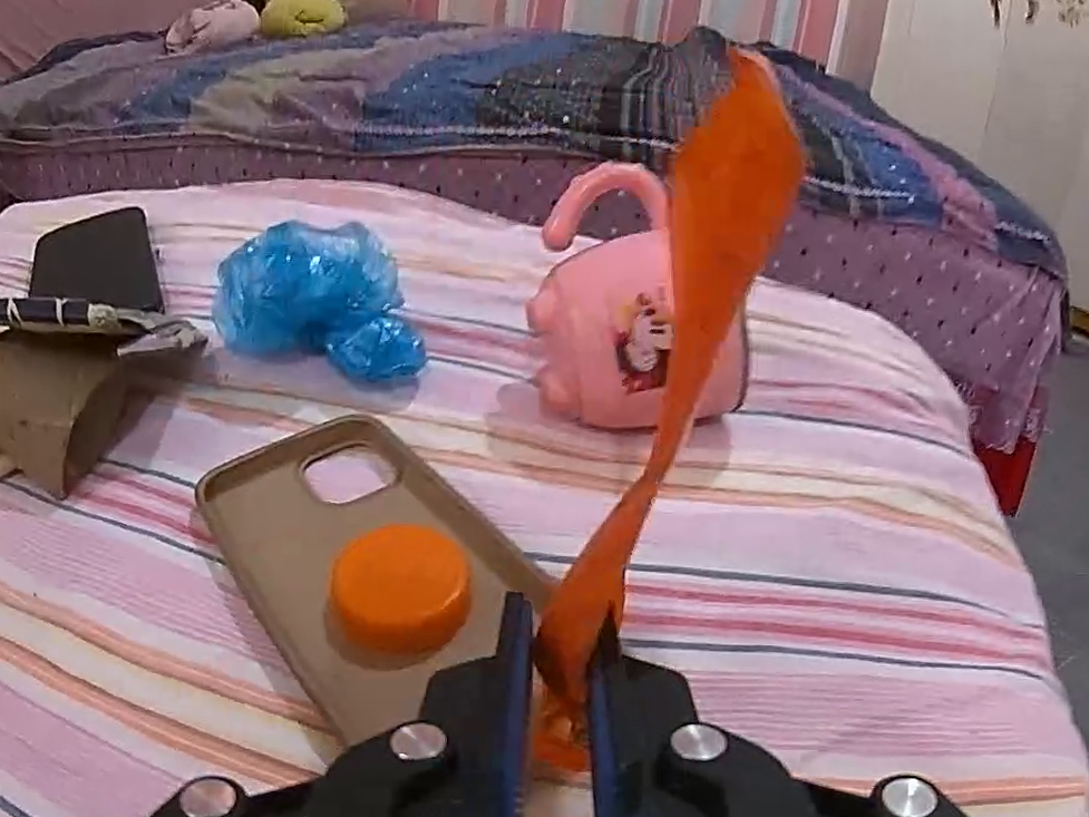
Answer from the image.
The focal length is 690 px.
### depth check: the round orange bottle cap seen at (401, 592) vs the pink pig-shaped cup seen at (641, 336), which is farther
pink pig-shaped cup

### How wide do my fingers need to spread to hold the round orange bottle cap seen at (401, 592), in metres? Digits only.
0.041

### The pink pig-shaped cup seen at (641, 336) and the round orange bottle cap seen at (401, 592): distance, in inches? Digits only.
4.8

